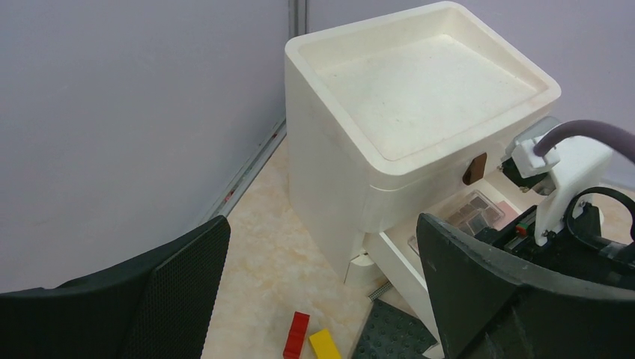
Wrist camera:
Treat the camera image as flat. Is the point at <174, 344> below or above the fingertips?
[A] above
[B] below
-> [B] below
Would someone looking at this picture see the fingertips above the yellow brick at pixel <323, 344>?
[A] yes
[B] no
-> [A] yes
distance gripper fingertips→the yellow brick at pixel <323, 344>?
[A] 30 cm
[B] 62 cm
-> [A] 30 cm
